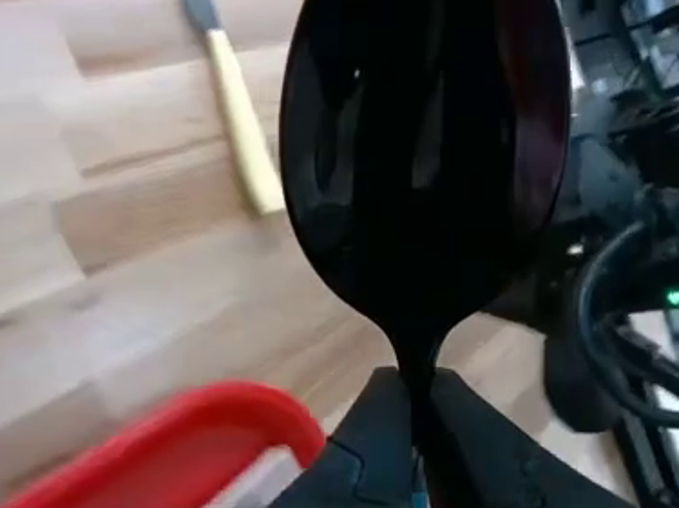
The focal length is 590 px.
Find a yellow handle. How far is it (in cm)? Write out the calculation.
Location: (248, 141)
Edge pixels: (208, 31), (271, 210)
Span in pixels = √((271 − 208)² + (210 − 31)²) = 190 px
True span ≈ 11.0 cm
Distance = focal length × true span / span in pixels = 590 × 11.0 / 190 = 34.2 cm
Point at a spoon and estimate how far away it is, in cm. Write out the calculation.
Location: (426, 114)
Edge pixels: (285, 185), (558, 185)
Span in pixels = 558 − 285 = 273 px
True span ≈ 4.4 cm
Distance = focal length × true span / span in pixels = 590 × 4.4 / 273 = 9.5 cm
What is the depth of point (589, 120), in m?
0.561
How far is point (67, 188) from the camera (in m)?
0.281
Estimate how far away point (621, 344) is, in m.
0.541
